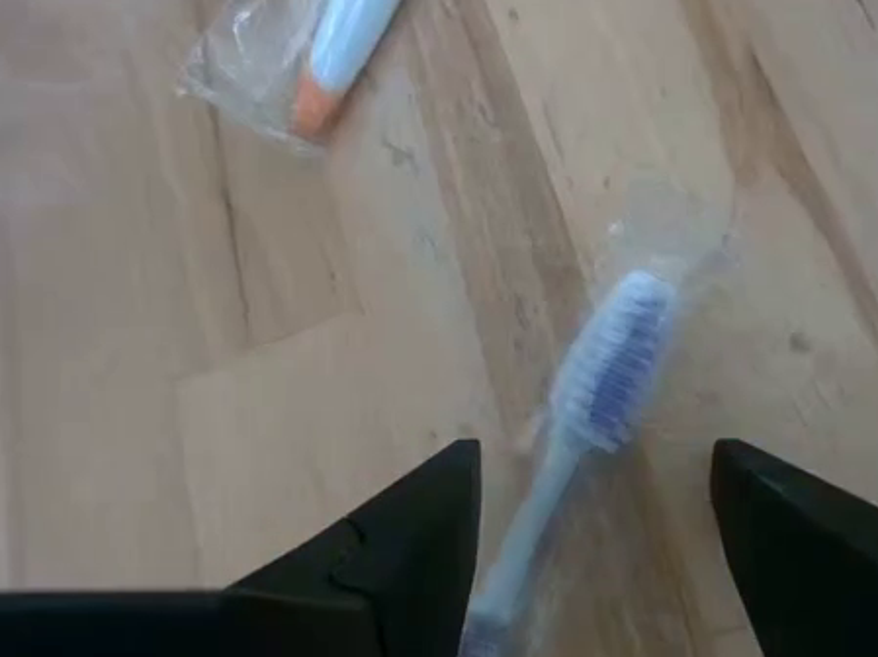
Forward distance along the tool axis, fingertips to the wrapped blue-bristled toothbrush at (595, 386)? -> 0.010 meters
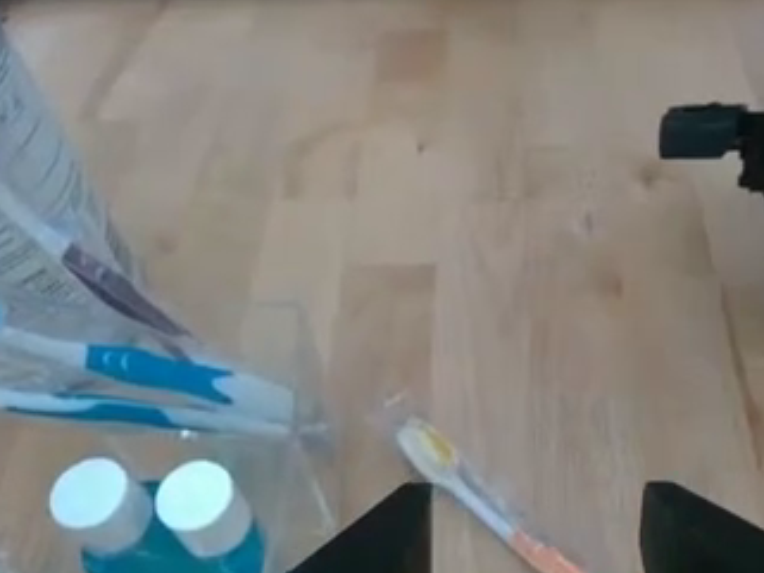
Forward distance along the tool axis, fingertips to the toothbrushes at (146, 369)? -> 0.130 meters
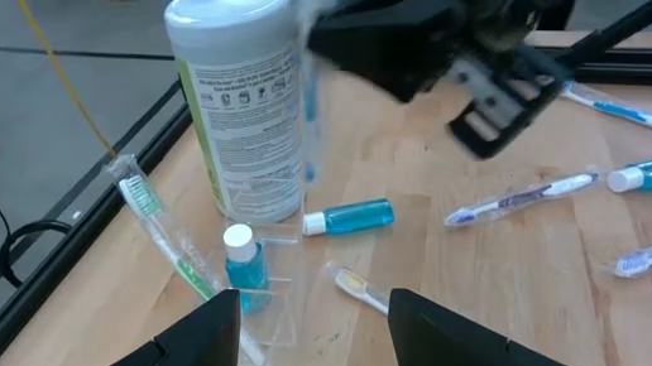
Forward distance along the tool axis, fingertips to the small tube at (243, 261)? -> 0.182 meters
